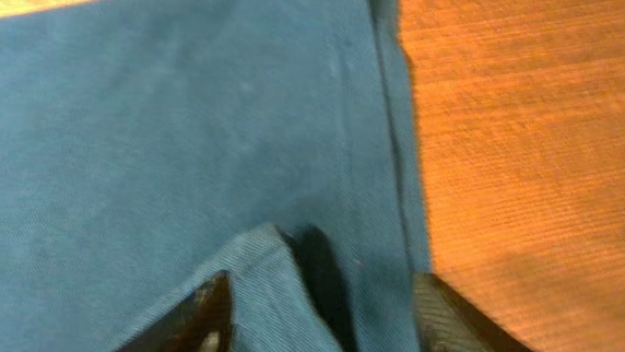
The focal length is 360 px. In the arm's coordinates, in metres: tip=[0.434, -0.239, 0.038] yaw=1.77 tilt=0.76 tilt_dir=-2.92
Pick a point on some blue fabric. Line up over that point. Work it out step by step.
Blue fabric: at (200, 115)
Going straight down, the gripper lands at: (335, 285)
Gap right in the picture ≈ -0.064 m
Gap up in the picture ≈ 0.074 m
Picture right, in the arm's axes = (cos(yaw), sin(yaw)) = (cos(1.77), sin(1.77)) = (-0.198, 0.980)
Picture up, in the arm's axes = (-sin(yaw), cos(yaw)) = (-0.980, -0.198)
Move = gap right × picture right + gap up × picture up = -0.064 × (-0.198, 0.980) + 0.074 × (-0.980, -0.198) = (-0.060, -0.077) m
Target = tip + move = (0.434, -0.239) + (-0.060, -0.077) = (0.374, -0.316) m
Distance to move = √((-0.060)² + (-0.077)²) = 0.098 m
Lined up to begin with (within 0.02 m)? 0.098 ≥ 0.02, so no
